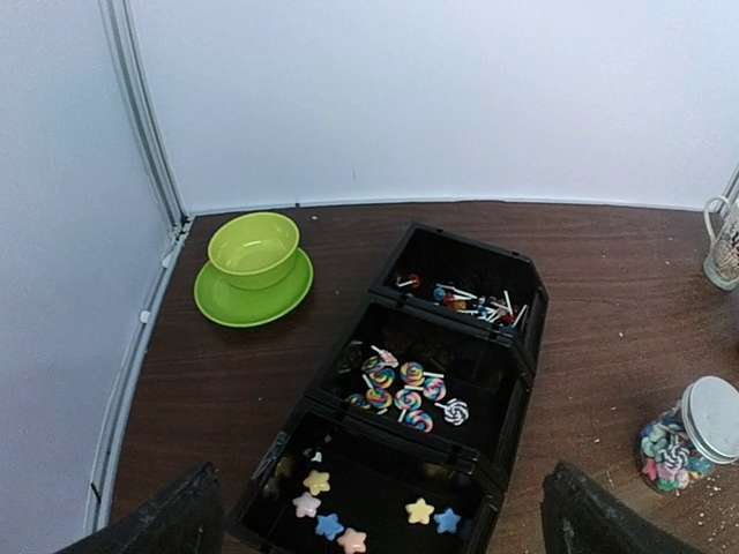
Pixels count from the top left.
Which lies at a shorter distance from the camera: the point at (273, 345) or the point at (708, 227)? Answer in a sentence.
Of the point at (273, 345) and the point at (708, 227), the shallower in depth is the point at (273, 345).
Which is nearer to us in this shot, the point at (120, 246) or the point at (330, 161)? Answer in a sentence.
Between the point at (120, 246) and the point at (330, 161), the one that comes first in depth is the point at (120, 246).
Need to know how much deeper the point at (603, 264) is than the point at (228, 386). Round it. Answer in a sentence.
Taking the point at (228, 386) as the reference, the point at (603, 264) is farther away by 14cm.
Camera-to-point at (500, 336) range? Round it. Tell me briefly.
The depth at the point at (500, 336) is 33cm.
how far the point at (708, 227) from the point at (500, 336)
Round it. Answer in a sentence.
A straight line from the point at (708, 227) to the point at (500, 336) would be 52cm long.
